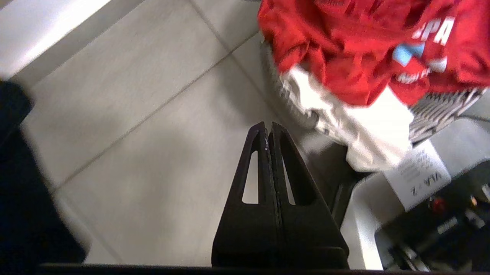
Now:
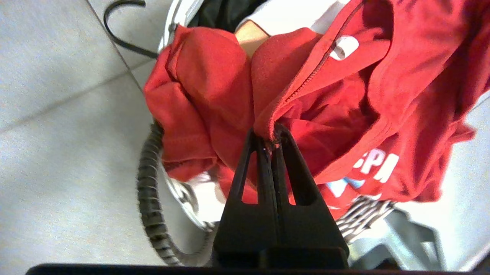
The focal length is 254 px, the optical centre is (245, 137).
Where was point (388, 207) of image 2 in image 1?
[475, 95]
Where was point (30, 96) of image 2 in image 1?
[172, 83]
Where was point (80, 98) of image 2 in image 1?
[201, 79]
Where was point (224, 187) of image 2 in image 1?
[313, 75]
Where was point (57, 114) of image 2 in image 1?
[188, 93]
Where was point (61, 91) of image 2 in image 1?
[188, 76]
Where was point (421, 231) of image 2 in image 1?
out of view
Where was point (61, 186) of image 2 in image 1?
[195, 145]
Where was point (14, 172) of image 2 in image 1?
[168, 136]
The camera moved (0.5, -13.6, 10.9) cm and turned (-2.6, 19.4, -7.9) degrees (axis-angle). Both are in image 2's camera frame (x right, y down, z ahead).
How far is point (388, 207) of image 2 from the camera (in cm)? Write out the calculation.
In image 1: (475, 95)
Lens distortion: small
Without the rotation = (475, 95) rotated by (2.6, -19.4, 7.9) degrees = (356, 113)
Shift in y = 113 - 207 = -94 px
Pixels from centre = 113 - 137 = -24 px
Depth = (focal length * move down - pixels from centre * move ahead) / shift = (254 * (-13.6) - (-24) * 10.9) / (-94) = (-3454.4 - (-261.6)) / (-94) = -3192.8 / (-94) = 34.0 cm
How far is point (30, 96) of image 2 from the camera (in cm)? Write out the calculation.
In image 1: (172, 83)
Lens distortion: small
Without the rotation = (172, 83) rotated by (2.6, -19.4, 7.9) degrees = (74, 42)
Shift in y = 42 - 96 = -54 px
Pixels from centre = 42 - 137 = -95 px
Depth = (focal length * move down - pixels from centre * move ahead) / shift = (254 * (-13.6) - (-95) * 10.9) / (-54) = (-3454.4 - (-1035.5)) / (-54) = -2418.9 / (-54) = 44.8 cm
